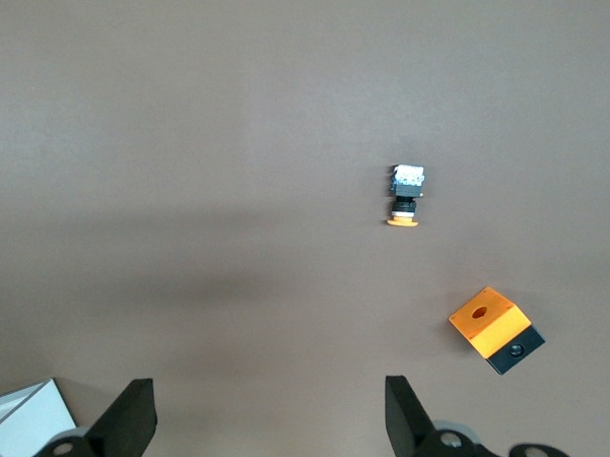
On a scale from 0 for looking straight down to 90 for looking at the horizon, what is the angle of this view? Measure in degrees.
10 deg
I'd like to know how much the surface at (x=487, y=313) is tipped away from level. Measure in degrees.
88 deg
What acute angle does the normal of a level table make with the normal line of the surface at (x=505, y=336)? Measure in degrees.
2 deg
